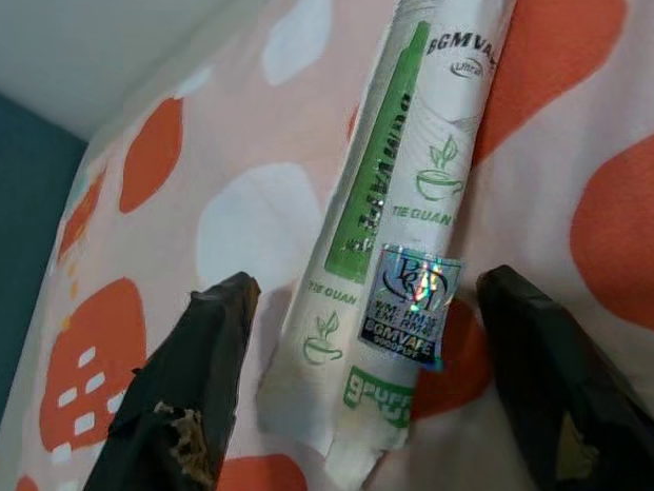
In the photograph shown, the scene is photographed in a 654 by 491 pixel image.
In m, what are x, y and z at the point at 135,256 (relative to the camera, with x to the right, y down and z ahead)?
(-0.096, 0.005, 0.213)

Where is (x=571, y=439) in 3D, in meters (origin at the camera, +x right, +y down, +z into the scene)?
(0.038, 0.030, 0.066)

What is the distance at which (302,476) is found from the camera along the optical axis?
105 mm

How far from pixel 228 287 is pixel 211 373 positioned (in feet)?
0.116

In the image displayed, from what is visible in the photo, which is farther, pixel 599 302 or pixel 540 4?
pixel 540 4

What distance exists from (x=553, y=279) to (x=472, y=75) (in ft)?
0.160

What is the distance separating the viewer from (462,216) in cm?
10.7

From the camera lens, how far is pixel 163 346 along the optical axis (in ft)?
0.255

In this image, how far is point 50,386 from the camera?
233 millimetres

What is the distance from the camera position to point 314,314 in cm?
11.0

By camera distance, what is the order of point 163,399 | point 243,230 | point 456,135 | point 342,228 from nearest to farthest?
point 163,399 < point 456,135 < point 342,228 < point 243,230

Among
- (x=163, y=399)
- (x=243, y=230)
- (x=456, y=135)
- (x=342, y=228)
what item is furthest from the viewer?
(x=243, y=230)

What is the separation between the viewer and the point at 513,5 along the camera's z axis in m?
0.107

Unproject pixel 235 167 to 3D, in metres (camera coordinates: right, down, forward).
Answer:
(-0.037, -0.032, 0.173)

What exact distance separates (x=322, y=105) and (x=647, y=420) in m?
0.128

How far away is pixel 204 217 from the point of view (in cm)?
17.7

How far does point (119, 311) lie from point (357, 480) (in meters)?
0.154

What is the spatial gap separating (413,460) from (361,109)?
92 mm

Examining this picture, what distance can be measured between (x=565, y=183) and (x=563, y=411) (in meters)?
0.048

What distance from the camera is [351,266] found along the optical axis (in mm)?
110

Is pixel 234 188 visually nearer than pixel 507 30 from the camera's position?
No

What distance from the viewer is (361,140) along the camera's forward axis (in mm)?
119
